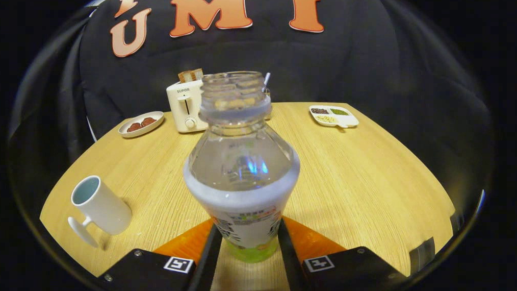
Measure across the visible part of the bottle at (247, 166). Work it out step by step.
True span ≈ 5.6 cm
Opposite edges: (190, 153), (297, 177)
Apparent span = √((297 − 190)² + (177 − 153)²) = 110 px
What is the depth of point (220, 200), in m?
0.071
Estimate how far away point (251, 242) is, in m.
0.109
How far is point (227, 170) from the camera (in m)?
0.072
